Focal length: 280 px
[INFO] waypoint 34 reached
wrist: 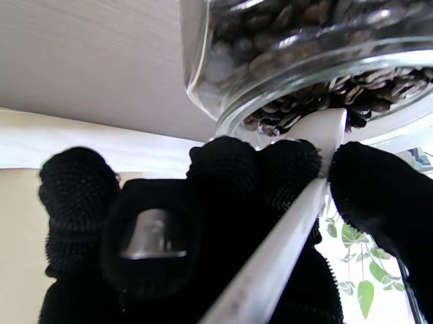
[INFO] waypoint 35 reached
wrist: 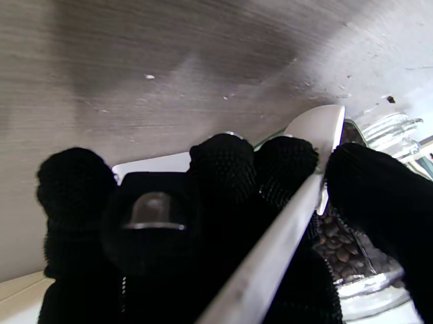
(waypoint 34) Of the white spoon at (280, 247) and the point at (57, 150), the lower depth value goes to the white spoon at (280, 247).
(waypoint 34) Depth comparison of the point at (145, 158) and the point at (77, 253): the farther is the point at (145, 158).
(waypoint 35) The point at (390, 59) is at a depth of 18.0 cm.
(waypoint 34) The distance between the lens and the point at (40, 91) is 26.8 cm.
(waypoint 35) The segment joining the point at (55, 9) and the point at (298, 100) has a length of 14.9 cm.
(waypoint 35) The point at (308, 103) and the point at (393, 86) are 9.4 cm apart.
